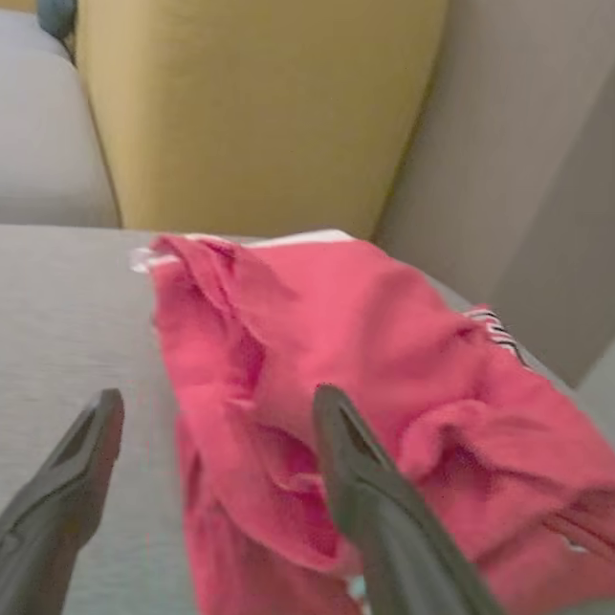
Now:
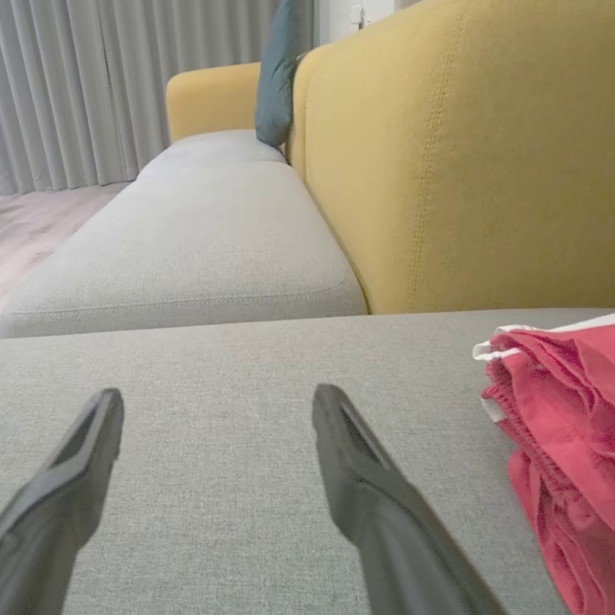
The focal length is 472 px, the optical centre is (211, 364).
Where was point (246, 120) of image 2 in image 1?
[26, 1]
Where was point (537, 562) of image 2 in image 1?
[179, 539]
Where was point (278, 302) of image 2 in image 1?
[2, 207]
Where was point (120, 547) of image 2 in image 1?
out of view
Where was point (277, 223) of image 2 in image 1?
[25, 114]
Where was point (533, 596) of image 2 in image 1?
[161, 590]
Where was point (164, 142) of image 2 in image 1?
out of view
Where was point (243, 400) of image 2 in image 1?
out of view
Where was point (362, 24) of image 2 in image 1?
out of view
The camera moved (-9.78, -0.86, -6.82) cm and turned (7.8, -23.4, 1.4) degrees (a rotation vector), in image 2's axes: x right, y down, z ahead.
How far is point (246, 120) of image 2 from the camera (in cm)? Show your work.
In image 1: (26, 1)
Lens distortion: too large to triangulate
Depth: about 261.9 cm
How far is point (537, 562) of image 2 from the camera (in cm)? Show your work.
In image 1: (179, 539)
Lens distortion: small
With the camera's turn undone = (179, 539) rotated by (-7.8, 23.4, -1.4) degrees = (389, 630)
Disparity in x = 389 - 537 = -148 px
Pixels from centre = 389 - 211 = 178 px
Depth = (focal length * move right - pixels from centre * move ahead) / disparity = (472 * (-9.78) - 178 * (-6.82)) / (-148) = (-4616.16 - (-1213.96)) / (-148) = -3402.2 / (-148) = 23.0 cm
